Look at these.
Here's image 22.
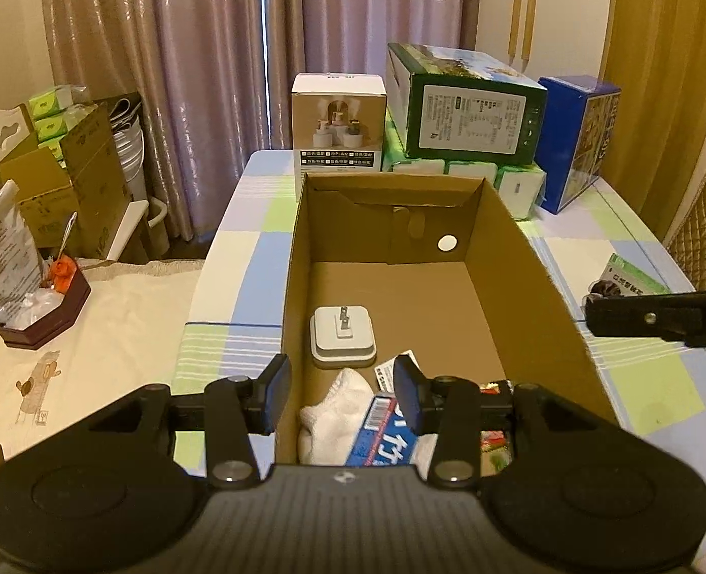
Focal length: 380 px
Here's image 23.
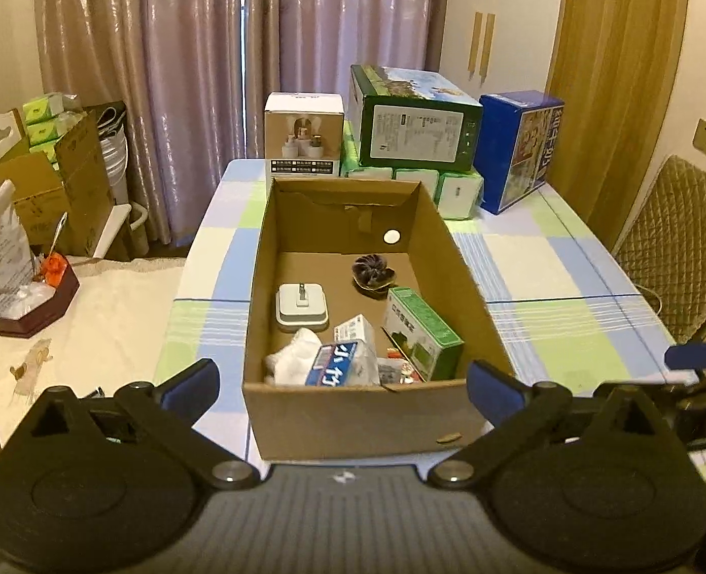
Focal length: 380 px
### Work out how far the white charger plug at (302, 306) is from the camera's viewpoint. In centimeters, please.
45.8 centimeters

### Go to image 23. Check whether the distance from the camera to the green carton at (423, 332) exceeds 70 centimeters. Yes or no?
no

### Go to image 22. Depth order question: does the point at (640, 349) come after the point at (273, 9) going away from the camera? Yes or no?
no

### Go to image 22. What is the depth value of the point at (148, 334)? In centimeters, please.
71.4 centimeters

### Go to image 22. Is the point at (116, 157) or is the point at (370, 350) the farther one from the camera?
the point at (116, 157)

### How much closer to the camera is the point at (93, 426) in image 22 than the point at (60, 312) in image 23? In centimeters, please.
69.9 centimeters

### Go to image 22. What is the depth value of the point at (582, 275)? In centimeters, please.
49.1 centimeters

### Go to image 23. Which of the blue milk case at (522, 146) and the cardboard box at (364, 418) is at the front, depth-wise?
the cardboard box

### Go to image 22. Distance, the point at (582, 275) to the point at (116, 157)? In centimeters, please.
140.5 centimeters

